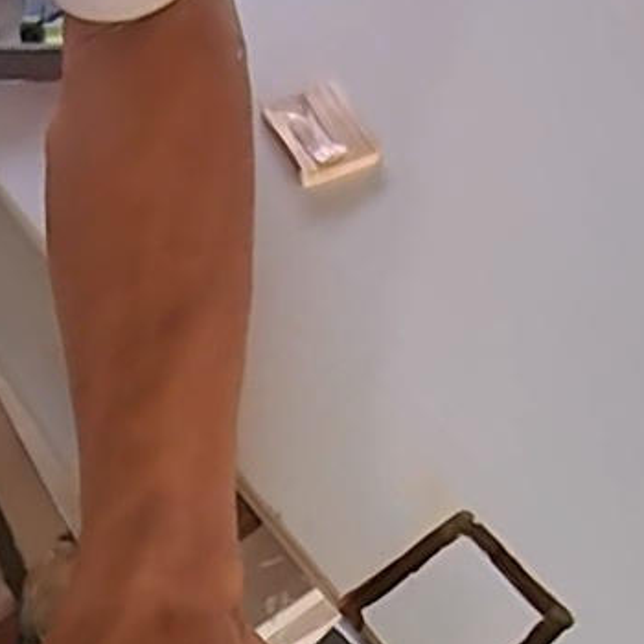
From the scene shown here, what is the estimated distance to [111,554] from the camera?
0.308 meters

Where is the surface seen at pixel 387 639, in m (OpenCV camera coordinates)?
(0.021, 0.105, 0.341)

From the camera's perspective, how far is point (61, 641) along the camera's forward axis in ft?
0.987

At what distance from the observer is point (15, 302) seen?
46.2 centimetres

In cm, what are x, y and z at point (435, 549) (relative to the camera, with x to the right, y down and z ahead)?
(3.9, 8.0, 36.4)

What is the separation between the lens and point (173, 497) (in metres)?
0.321

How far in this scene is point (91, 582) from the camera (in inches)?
12.10

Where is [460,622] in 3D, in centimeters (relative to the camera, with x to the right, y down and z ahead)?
(4.6, 10.0, 34.5)

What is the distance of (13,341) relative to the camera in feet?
1.474

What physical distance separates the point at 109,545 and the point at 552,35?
0.988 meters

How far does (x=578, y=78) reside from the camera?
45.52 inches

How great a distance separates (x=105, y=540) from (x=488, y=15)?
3.434 ft

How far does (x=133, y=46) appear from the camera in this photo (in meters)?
0.377

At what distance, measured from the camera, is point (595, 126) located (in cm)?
114.9

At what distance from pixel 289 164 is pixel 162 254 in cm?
11.1
